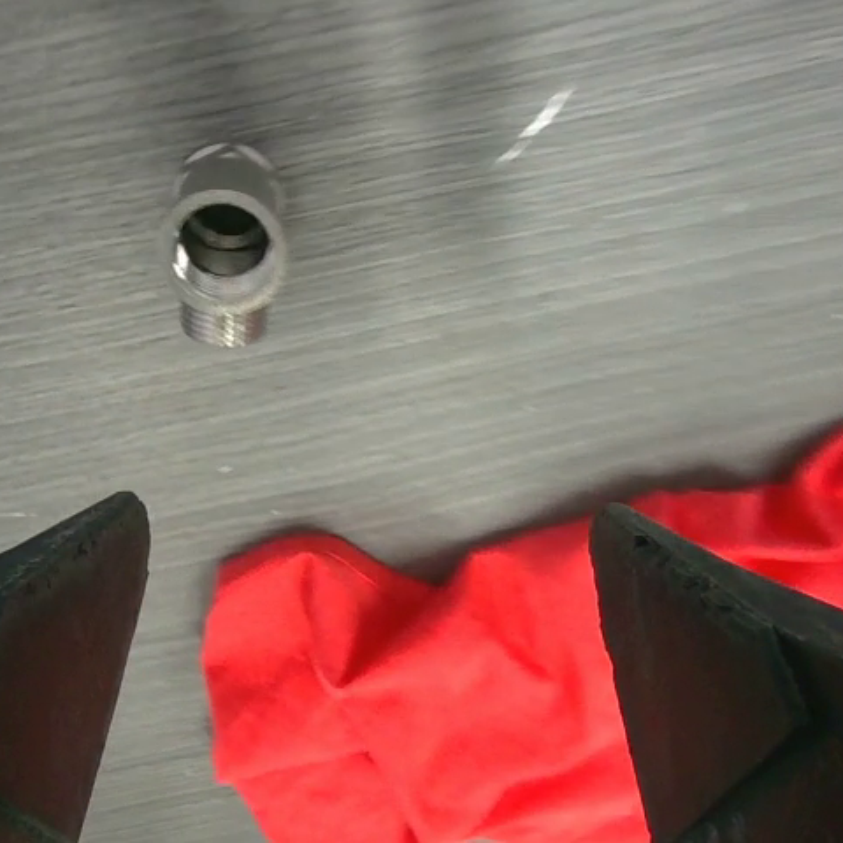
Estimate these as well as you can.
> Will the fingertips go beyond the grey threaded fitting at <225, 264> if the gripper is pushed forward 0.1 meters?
Yep.
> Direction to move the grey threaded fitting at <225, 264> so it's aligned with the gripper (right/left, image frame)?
Right.
